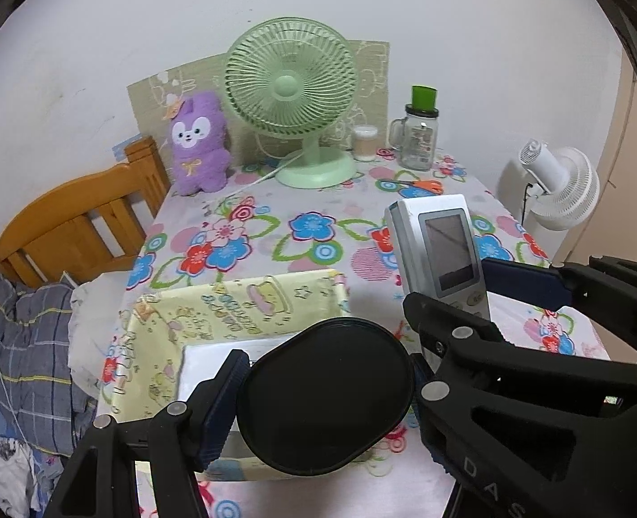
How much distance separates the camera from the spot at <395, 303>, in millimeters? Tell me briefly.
In this image, the depth of the spot at <395, 303> is roughly 319mm.
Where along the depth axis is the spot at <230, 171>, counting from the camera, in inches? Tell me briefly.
Seen from the camera, the spot at <230, 171> lies at a depth of 24.3in.
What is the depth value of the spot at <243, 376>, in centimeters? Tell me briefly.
From the lens, the spot at <243, 376> is about 10.2cm away.
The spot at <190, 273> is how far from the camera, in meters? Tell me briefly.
The spot at <190, 273> lies at roughly 0.381m from the camera.
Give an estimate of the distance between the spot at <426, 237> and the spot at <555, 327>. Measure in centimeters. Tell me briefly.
Straight-line distance, the spot at <426, 237> to the spot at <555, 327>: 32.6cm.
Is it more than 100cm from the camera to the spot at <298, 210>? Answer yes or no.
no
